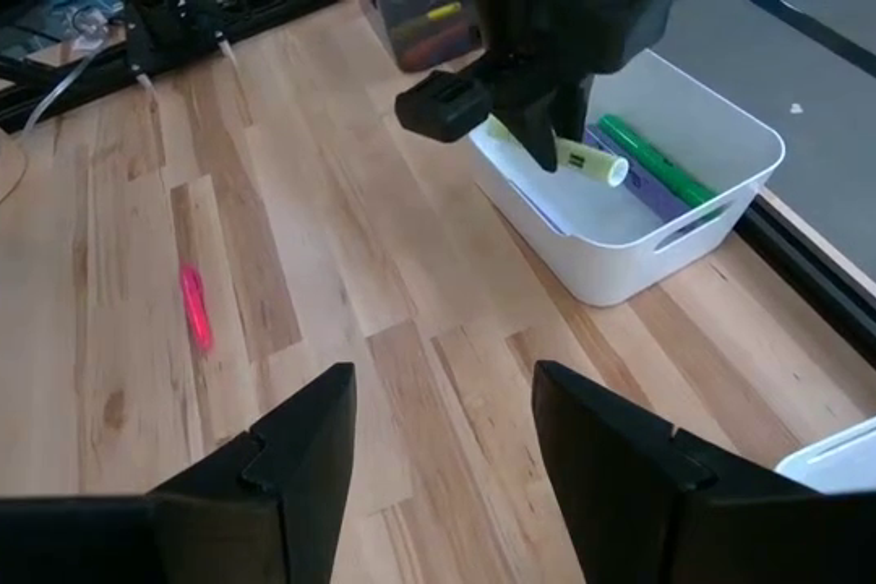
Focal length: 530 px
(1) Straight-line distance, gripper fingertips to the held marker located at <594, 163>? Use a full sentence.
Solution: Right now, the held marker located at <594, 163> is 0.269 meters from the gripper tips.
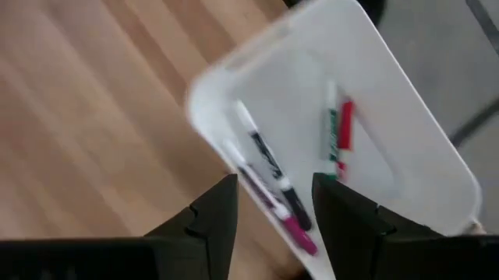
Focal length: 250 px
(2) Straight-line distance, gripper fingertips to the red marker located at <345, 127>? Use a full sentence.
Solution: Right now, the red marker located at <345, 127> is 0.149 meters from the gripper tips.
